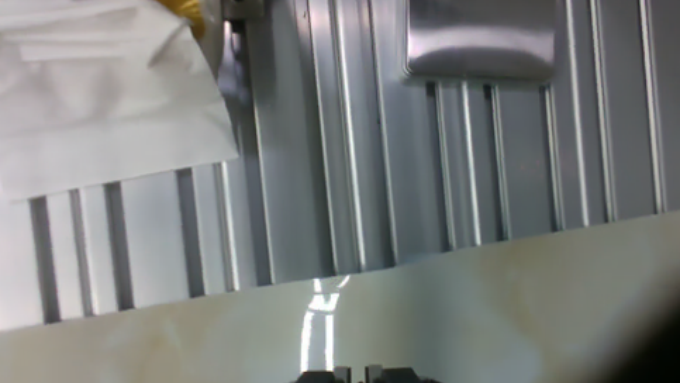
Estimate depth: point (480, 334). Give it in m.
~0.407 meters
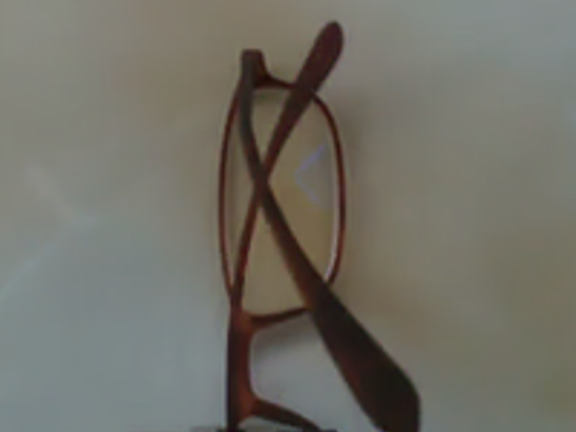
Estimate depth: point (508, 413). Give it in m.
~0.287 meters
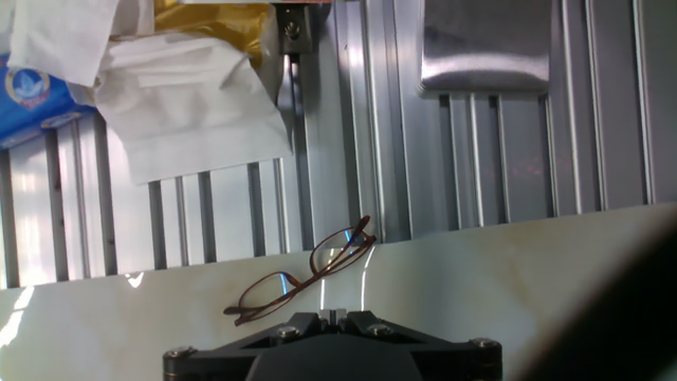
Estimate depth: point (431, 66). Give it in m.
~0.370 meters
